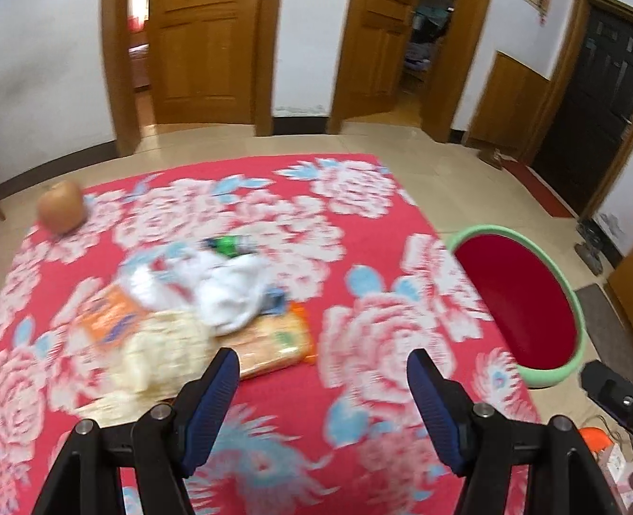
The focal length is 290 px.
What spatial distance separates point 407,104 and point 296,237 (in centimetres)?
298.2

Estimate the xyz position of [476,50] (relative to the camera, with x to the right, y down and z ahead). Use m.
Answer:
(1.088, -1.477, 1.429)

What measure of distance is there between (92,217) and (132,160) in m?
1.497

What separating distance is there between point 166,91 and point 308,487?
222.8 cm

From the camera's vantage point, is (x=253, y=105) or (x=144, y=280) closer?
(x=144, y=280)

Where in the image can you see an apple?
(61,206)

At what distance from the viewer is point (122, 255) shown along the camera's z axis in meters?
0.255

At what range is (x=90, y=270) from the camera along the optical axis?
237mm

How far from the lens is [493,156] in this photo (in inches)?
74.31

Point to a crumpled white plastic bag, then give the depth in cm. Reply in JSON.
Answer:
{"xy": [216, 289], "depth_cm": 18.0}

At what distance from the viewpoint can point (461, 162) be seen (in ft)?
5.945

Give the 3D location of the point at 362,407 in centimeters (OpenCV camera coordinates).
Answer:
(3.2, 10.5, 18.3)

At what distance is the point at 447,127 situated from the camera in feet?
6.336

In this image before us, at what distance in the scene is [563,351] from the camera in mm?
277

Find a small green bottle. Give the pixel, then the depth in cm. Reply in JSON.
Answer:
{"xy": [230, 245], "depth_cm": 25.1}

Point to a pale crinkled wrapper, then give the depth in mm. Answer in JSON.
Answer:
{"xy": [158, 356], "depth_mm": 123}

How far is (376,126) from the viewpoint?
2.008 m

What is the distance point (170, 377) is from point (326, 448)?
10.9cm

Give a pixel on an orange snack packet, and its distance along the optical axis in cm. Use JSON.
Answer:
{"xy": [278, 342], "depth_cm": 19.0}

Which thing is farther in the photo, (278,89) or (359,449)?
(278,89)

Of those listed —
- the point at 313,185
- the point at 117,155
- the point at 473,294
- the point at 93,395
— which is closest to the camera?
the point at 93,395

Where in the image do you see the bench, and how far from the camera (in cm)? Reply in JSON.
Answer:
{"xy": [377, 227], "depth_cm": 31.9}

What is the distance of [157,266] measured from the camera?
250 millimetres
